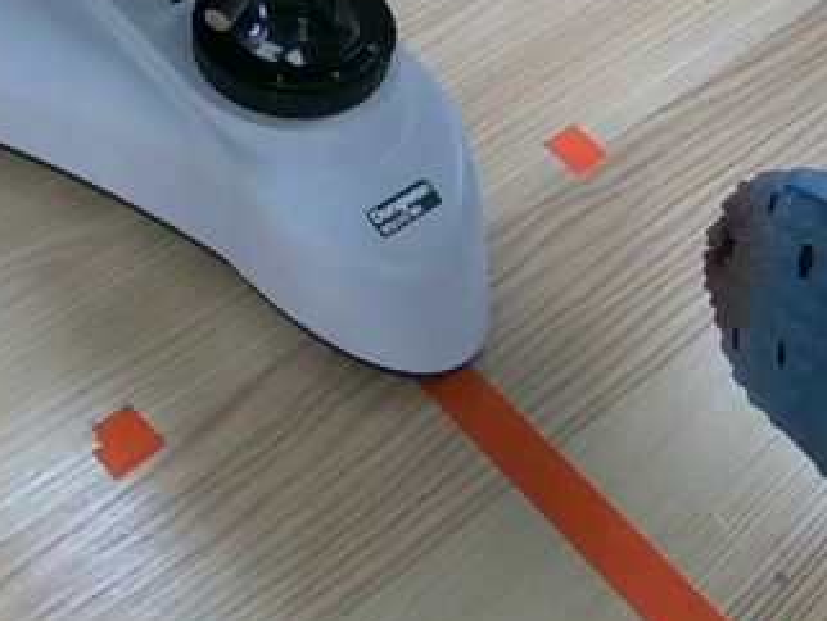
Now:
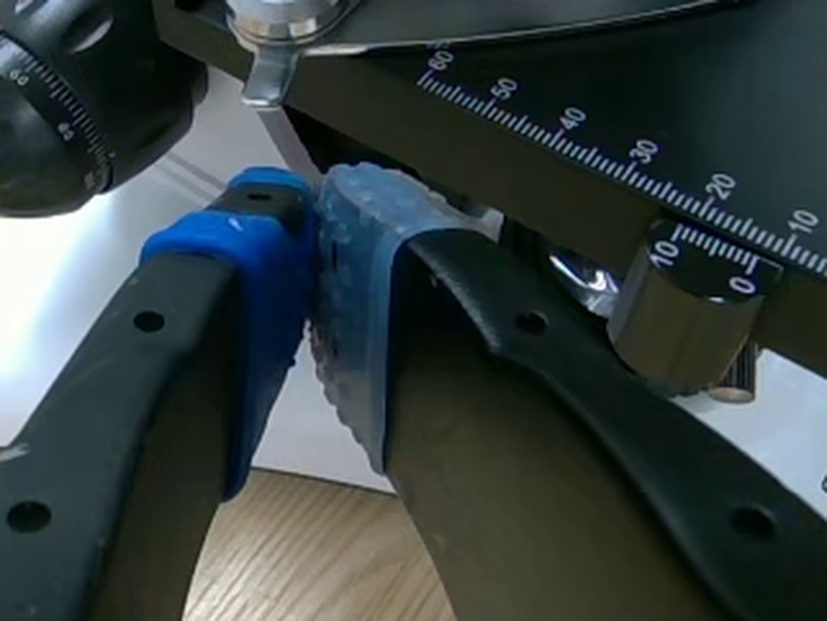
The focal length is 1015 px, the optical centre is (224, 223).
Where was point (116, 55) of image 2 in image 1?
out of view
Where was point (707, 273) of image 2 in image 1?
out of view
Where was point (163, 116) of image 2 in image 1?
out of view
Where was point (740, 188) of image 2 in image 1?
out of view
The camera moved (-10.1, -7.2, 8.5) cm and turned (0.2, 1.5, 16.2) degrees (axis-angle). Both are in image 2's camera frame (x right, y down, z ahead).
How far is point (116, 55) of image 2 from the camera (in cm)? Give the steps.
Match in image 1: out of view, so can't triangulate
Estimated depth ≈ 21.3 cm
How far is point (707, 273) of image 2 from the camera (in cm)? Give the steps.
Match in image 1: out of view, so can't triangulate
Estimated depth ≈ 11.6 cm
